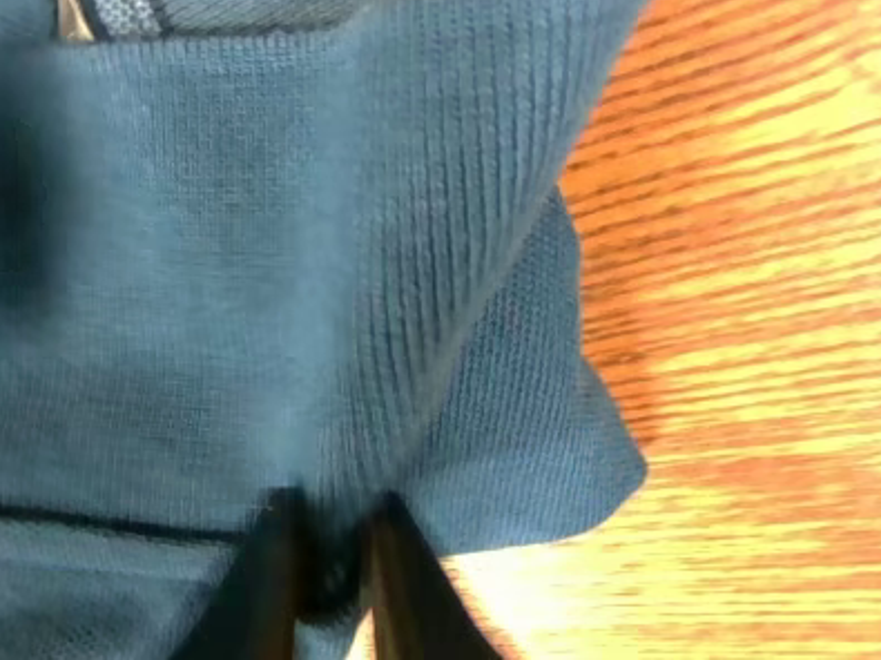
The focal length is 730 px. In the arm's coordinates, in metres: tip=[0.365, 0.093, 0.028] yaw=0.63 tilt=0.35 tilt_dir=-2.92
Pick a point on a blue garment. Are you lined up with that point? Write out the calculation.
Blue garment: at (72, 290)
Where the gripper would land: (344, 522)
Offset right in the picture ~ -0.065 m
Offset up in the picture ~ 0.015 m
Picture right, in the arm's axes = (cos(yaw), sin(yaw)) = (cos(0.63), sin(0.63)) = (0.808, 0.589)
Picture up, in the arm's axes = (-sin(yaw), cos(yaw)) = (-0.589, 0.808)
Move = offset right * picture right + offset up * picture up = -0.065 * (0.808, 0.589) + 0.015 * (-0.589, 0.808) = (-0.061, -0.026) m
New position = tip + move = (0.365, 0.093) + (-0.061, -0.026) = (0.304, 0.067) m
Distance to move = sqrt((-0.061)**2 + (-0.026)**2) = 0.066 m
Lined up (within 0.02 m)? 0.066 >= 0.02, so no
